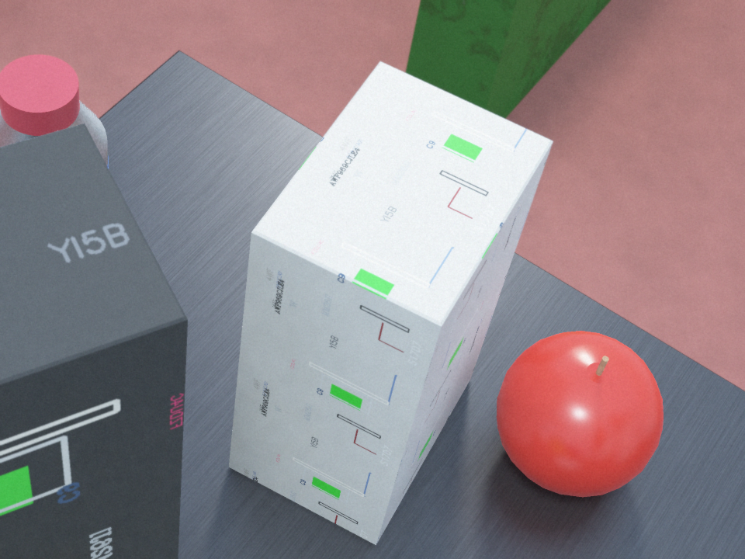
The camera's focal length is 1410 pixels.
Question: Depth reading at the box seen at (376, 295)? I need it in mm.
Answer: 438 millimeters

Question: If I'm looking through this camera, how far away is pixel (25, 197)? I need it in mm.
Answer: 392 millimeters

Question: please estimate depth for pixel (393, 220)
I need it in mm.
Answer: 454 millimeters

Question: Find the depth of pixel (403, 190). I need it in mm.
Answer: 463 millimeters

